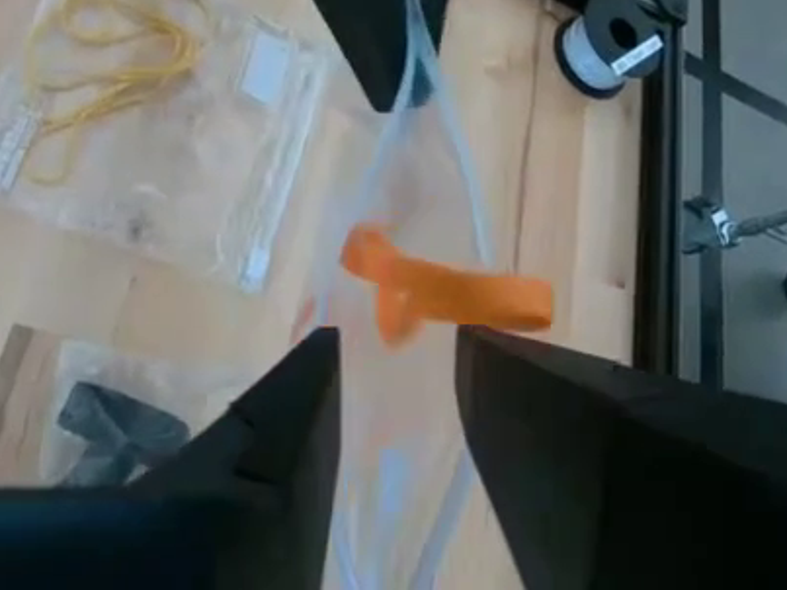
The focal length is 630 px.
I'm trying to aim at the white label seen at column 264, row 75 — tell me the sideways and up/down shift.
1) 0.05 m left; 0.02 m up 2) 0.05 m right; 0.02 m up
Answer: 1) 0.05 m left; 0.02 m up
What's the approach distance from the fingertips to the white label seen at column 264, row 75?
1) 0.28 m 2) 2.21 m 3) 0.56 m 4) 1.11 m
Answer: 1) 0.28 m
